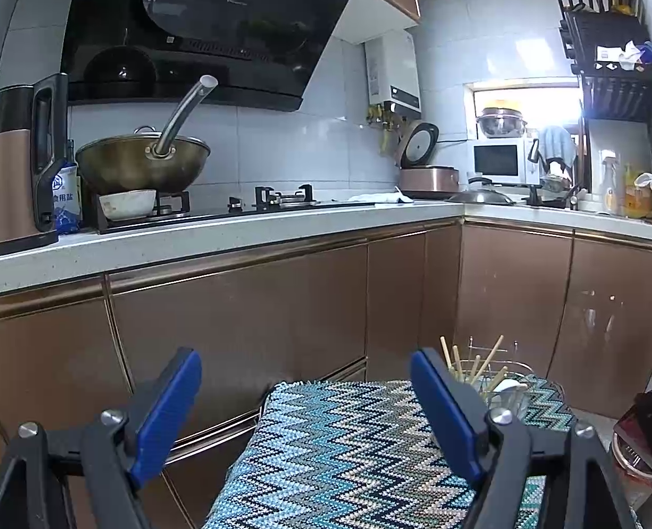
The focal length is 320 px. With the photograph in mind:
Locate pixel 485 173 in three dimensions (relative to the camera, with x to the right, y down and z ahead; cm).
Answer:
(85.1, -48.0, 150.9)

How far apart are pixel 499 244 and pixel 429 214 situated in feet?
1.149

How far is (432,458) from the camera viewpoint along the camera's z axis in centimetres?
40.1

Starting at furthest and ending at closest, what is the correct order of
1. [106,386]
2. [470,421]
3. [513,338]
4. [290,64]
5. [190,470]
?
[513,338] > [290,64] > [190,470] > [106,386] > [470,421]

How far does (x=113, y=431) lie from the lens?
6.5cm

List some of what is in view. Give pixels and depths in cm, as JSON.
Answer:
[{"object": "holder", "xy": [505, 382], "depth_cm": 36.6}, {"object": "steel handle", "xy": [179, 119], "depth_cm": 44.5}]

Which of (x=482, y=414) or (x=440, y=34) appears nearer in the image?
(x=482, y=414)

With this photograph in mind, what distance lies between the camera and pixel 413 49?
1514 millimetres

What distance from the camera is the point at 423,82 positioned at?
164.8 centimetres

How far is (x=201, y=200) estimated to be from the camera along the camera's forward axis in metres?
1.012

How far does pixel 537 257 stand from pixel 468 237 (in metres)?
0.288

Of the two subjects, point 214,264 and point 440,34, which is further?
point 440,34

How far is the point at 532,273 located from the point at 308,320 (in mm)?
843

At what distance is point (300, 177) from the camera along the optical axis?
128.0 cm

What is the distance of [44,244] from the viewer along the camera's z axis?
1.102 feet

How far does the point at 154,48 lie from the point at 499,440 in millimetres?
1008

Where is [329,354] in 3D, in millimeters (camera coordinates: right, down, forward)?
(9, 205, 717)

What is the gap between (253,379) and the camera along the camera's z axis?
57.6 cm
